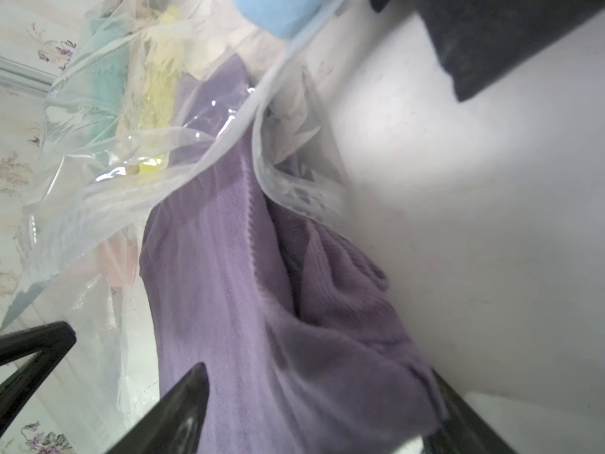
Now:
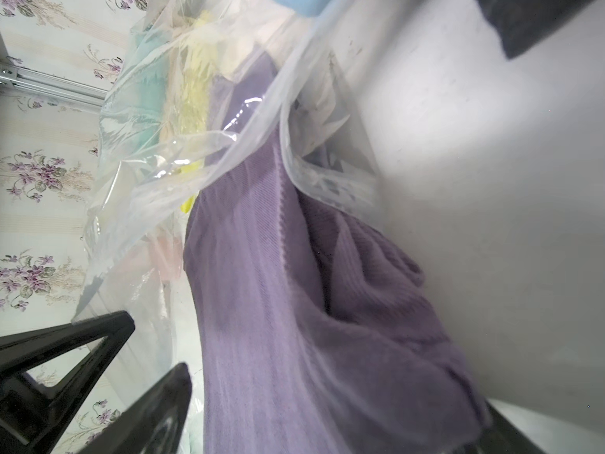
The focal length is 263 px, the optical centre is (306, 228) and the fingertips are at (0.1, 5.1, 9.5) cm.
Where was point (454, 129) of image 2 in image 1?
[414, 155]
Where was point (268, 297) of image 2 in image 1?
[235, 304]
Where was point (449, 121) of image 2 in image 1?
[409, 147]
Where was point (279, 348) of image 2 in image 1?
[245, 356]
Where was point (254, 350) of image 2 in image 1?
[217, 360]
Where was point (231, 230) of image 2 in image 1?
[195, 234]
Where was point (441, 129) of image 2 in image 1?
[403, 154]
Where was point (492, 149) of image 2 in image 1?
[446, 177]
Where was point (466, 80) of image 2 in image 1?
[424, 113]
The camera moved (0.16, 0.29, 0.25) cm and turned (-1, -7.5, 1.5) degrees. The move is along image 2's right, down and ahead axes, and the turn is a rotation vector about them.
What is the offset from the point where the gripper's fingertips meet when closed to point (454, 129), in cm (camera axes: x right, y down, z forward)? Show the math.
In image 1: (414, 155)
Lens distortion: small, but non-square pixels can throw off triangulation
Depth ≈ 8.5 cm
Right of the camera ≈ 4.8 cm
Down from the camera ≈ -3.0 cm
Offset = (right, down, depth) - fingertips = (4.8, -3.0, 8.5) - (0.1, 5.1, 9.5) = (4.7, -8.1, -1.0) cm
Is that point where the fingertips would close? no
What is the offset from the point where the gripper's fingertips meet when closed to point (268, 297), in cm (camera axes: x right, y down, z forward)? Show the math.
In image 1: (235, 304)
Lens distortion: small
Corrected for the turn = (235, 304) rotated by (1, 7.5, -1.5) degrees = (273, 299)
Disparity in x = 273 - 268 = 5 px, too small to triangulate
Depth ≈ 11.5 cm
Right of the camera ≈ -1.7 cm
Down from the camera ≈ 2.8 cm
Offset = (right, down, depth) - fingertips = (-1.7, 2.8, 11.5) - (0.1, 5.1, 9.5) = (-1.8, -2.3, 2.0) cm
Is that point where the fingertips would close? no
